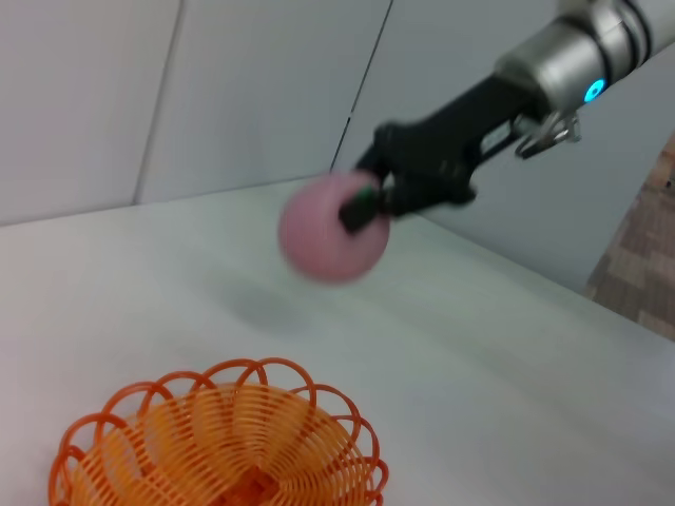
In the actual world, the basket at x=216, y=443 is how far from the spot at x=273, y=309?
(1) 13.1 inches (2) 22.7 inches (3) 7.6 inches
3
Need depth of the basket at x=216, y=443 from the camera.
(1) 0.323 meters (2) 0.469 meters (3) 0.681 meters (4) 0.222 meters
1
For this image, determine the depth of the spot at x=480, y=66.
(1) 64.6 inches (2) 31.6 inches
2
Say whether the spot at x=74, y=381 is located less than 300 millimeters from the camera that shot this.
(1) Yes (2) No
2
